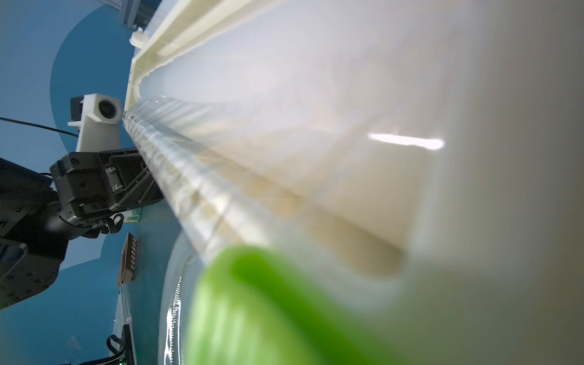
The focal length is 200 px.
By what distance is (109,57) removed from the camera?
573 millimetres

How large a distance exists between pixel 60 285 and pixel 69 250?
0.10 meters

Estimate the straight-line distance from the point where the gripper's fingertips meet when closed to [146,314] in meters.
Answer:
0.44

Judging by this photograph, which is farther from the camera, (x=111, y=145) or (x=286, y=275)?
(x=111, y=145)

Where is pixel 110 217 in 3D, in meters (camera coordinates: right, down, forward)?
(-0.220, 0.047, 0.249)

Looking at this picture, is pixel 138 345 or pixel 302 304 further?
pixel 138 345

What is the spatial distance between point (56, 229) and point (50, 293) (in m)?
0.57

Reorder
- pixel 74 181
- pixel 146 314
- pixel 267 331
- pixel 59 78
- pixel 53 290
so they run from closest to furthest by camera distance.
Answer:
pixel 267 331 < pixel 74 181 < pixel 146 314 < pixel 59 78 < pixel 53 290

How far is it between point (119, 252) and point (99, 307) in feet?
0.55

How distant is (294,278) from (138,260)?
55.7 cm

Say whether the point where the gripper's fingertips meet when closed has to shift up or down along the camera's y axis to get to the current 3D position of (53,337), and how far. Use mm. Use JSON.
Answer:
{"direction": "down", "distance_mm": 384}

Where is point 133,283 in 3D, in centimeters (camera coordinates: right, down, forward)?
(-39.0, 24.9, 50.6)

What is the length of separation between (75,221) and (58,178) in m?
0.04

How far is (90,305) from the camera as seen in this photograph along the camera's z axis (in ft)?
2.07

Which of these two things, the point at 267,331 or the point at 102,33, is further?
the point at 102,33

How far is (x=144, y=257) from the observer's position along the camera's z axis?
449mm

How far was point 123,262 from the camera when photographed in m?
0.53

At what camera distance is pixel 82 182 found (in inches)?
8.35

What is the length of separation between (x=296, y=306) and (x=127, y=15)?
2.617 feet

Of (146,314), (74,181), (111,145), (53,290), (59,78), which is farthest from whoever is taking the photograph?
(53,290)

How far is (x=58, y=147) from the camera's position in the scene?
54.0 centimetres

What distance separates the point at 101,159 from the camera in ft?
0.73

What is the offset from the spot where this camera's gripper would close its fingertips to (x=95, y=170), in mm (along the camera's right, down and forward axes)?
(-215, -57, 125)

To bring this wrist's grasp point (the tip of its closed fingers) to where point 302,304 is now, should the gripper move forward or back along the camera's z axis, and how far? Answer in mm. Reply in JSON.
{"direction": "back", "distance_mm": 17}

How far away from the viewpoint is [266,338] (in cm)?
6.8

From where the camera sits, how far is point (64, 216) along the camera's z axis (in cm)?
23.1

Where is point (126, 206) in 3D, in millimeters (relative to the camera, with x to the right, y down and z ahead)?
(-183, 32, 228)
